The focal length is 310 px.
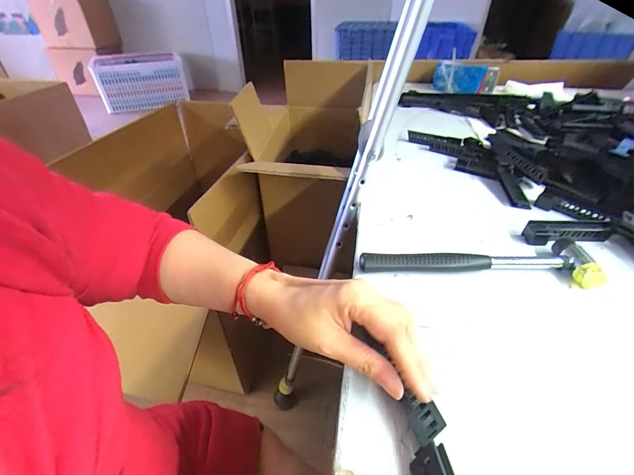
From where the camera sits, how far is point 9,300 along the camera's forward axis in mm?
178

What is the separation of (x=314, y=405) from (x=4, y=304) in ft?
2.97

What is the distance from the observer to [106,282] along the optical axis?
29.5cm

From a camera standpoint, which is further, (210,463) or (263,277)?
(210,463)

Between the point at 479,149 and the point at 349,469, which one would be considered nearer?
the point at 349,469

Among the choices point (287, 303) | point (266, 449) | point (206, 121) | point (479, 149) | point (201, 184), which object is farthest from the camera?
point (201, 184)

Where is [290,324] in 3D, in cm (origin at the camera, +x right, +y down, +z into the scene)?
(-2.1, 7.0, 24.9)

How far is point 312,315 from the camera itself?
0.24m

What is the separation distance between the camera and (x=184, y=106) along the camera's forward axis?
1150 millimetres

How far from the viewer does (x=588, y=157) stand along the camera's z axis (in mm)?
437

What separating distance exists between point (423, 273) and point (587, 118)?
52.0 centimetres

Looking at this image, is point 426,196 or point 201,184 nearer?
point 426,196

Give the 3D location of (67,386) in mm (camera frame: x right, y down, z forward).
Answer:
(-149, 89, 186)

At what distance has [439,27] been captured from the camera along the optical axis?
88.13 inches

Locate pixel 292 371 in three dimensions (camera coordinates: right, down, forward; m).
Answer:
(-0.066, 0.355, 0.827)

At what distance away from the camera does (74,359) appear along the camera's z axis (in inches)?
7.81

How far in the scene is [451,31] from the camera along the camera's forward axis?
2.31 meters

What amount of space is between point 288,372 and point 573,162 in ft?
2.44

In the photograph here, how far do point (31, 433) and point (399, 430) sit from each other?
0.707 ft

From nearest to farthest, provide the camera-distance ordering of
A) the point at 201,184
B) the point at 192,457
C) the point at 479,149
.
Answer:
the point at 192,457
the point at 479,149
the point at 201,184

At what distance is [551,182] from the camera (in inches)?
17.87

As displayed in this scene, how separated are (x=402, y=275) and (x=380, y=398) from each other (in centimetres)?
13.5

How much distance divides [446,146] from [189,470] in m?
0.61
